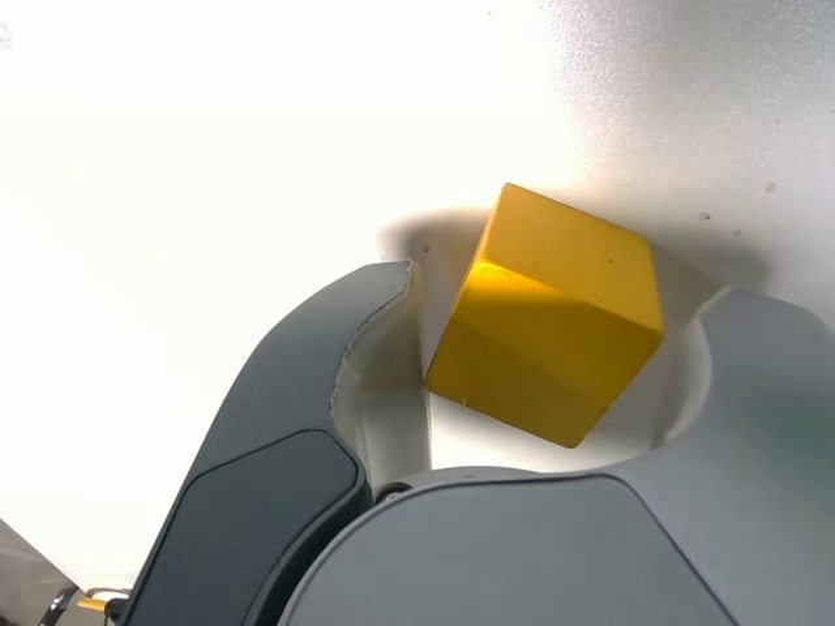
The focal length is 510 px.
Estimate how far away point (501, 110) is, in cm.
11.9
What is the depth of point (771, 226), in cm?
11.7
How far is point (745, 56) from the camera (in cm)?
10.0
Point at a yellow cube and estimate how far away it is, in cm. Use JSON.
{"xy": [548, 327], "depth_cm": 10.1}
